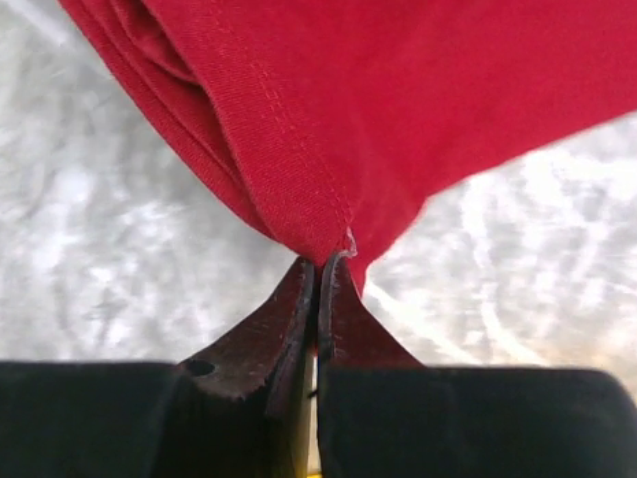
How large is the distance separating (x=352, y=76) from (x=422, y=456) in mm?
204

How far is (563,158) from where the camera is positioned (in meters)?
0.27

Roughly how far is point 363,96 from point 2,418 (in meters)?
0.20

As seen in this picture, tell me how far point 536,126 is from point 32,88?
8.85 inches

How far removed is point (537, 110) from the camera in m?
0.25

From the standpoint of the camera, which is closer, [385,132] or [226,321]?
[385,132]

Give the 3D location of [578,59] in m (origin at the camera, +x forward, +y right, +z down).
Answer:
(0.249, 0.126, -0.086)

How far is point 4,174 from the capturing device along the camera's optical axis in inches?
8.69

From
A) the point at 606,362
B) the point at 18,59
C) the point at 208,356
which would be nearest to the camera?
the point at 208,356

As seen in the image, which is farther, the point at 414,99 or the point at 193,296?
the point at 193,296

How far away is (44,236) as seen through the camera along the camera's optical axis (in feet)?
0.76

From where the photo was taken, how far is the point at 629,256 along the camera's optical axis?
11.93 inches

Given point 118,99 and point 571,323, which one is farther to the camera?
point 571,323

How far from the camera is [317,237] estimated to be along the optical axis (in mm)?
149

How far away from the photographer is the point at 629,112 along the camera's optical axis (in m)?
0.27

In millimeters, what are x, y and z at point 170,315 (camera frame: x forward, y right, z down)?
(257, -69, 35)

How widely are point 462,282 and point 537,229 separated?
50 millimetres

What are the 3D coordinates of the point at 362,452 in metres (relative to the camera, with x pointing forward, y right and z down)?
(0.032, 0.003, 0.012)

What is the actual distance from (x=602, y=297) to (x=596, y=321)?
0.01m

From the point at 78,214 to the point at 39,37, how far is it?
0.07 metres

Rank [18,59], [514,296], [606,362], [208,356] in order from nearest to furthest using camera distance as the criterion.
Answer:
[208,356]
[18,59]
[514,296]
[606,362]

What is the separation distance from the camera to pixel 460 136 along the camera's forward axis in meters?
0.25

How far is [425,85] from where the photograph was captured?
0.768 ft
